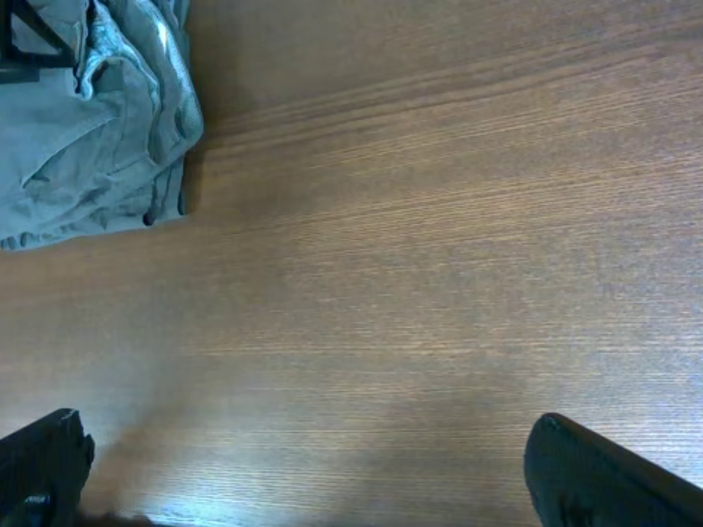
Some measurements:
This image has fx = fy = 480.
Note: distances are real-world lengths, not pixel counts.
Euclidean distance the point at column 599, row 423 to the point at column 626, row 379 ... 0.031 metres.
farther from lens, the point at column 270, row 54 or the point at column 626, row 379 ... The point at column 270, row 54.
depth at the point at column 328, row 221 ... 0.381 metres.
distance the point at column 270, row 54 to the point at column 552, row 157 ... 0.253 metres.
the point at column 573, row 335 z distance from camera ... 0.317 metres.
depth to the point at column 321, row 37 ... 0.404 metres.
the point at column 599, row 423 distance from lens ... 0.307 metres.
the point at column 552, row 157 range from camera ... 0.334 metres.
